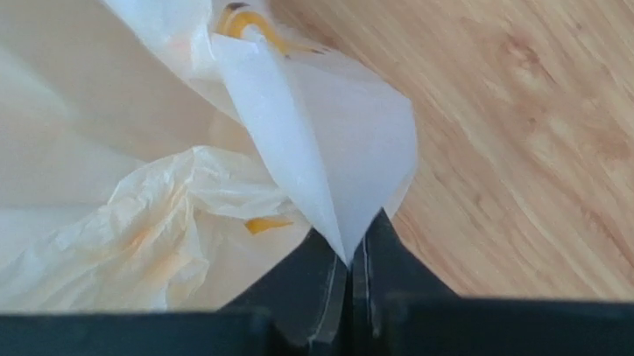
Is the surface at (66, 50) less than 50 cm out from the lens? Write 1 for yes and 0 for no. 1
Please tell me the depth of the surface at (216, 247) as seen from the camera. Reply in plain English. Estimated at 40.5 cm.
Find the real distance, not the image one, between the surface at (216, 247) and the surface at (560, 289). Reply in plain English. It's about 29.3 cm.
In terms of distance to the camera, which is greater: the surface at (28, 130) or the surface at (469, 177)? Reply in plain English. I'd go with the surface at (469, 177).
